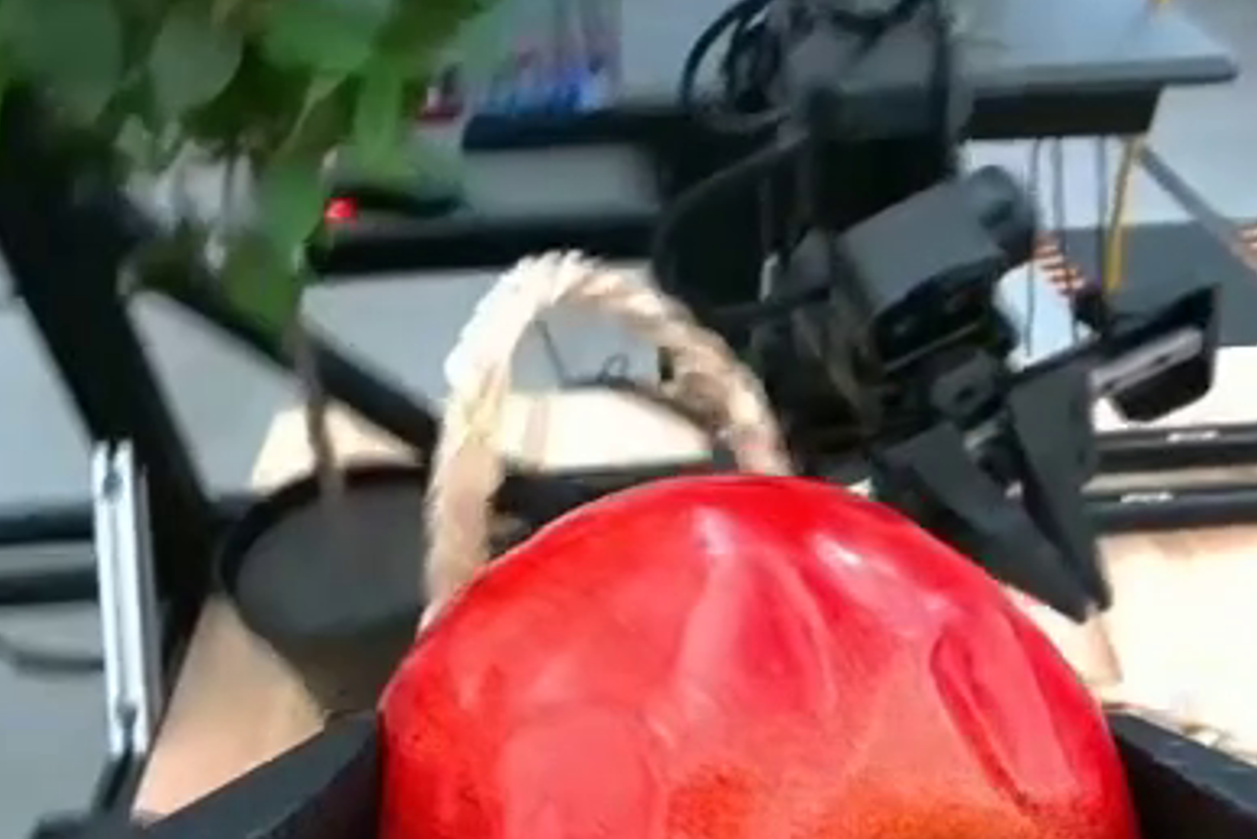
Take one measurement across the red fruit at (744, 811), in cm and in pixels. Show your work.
Actual size ~ 6.6 cm
Endpoints: (383, 811), (1132, 811)
Size in the image = 1132 - 383 = 749 px
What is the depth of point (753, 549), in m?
0.09
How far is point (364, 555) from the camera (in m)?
0.48
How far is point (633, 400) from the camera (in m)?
0.72
